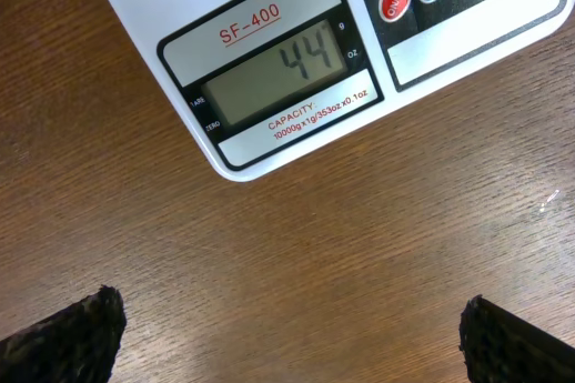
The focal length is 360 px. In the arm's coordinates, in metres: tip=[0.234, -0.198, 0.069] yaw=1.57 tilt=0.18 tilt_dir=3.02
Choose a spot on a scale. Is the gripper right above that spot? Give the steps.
Scale: pixel (276, 76)
Where the gripper would land: (295, 212)
Gap right in the image ≈ -0.007 m
Gap up in the image ≈ 0.061 m
Image right, in the arm's axes = (cos(yaw), sin(yaw)) = (cos(1.57), sin(1.57)) = (0.001, 1.000)
Image up, in the arm's axes = (-sin(yaw), cos(yaw)) = (-1.000, 0.001)
Move = gap right × image right + gap up × image up = -0.007 × (0.001, 1.000) + 0.061 × (-1.000, 0.001) = (-0.061, -0.007) m
Goal = tip + move = (0.234, -0.198) + (-0.061, -0.007) = (0.173, -0.205) m
Length of the move = √((-0.061)² + (-0.007)²) = 0.061 m
Lined up (within 0.02 m)? 0.061 ≥ 0.02, so no
